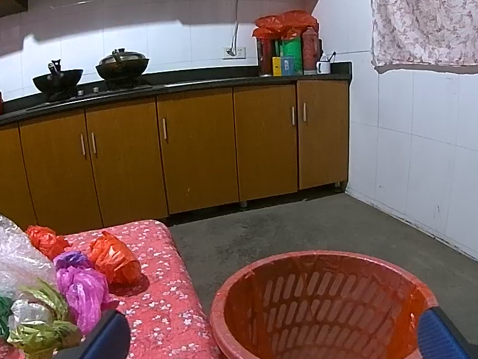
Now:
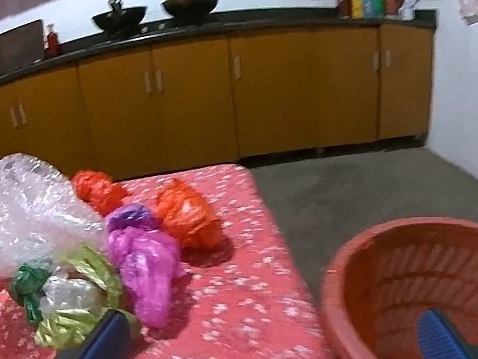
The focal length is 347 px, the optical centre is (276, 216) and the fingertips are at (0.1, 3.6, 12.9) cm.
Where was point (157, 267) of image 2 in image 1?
[91, 293]
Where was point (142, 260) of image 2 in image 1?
[80, 288]
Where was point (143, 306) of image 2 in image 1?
[82, 320]
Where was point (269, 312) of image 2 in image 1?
[171, 323]
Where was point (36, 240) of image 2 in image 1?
[3, 276]
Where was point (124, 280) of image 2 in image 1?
[69, 302]
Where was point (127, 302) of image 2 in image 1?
[71, 317]
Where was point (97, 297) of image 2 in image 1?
[50, 315]
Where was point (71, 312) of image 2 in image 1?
[32, 323]
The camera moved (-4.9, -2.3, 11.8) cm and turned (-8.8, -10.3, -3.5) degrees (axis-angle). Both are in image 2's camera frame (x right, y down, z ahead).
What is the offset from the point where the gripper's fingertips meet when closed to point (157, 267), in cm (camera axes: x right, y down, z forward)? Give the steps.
In image 1: (91, 293)
Lens distortion: too large to triangulate
Depth by eye ≈ 27.0 cm
Right of the camera ≈ -9.8 cm
Down from the camera ≈ 4.2 cm
From the fingertips = (right, down, depth) − fingertips = (-9.8, 4.2, 27.0) − (0.1, 3.6, 12.9) = (-9.9, 0.6, 14.1) cm
Would closing now pinch that exact spot? no
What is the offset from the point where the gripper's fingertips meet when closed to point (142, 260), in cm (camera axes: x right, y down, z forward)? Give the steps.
In image 1: (80, 288)
Lens distortion: too large to triangulate
Depth by eye ≈ 27.0 cm
Right of the camera ≈ -11.1 cm
Down from the camera ≈ 3.7 cm
From the fingertips = (right, down, depth) − fingertips = (-11.1, 3.7, 27.0) − (0.1, 3.6, 12.9) = (-11.2, 0.1, 14.1) cm
Would closing now pinch that exact spot? no
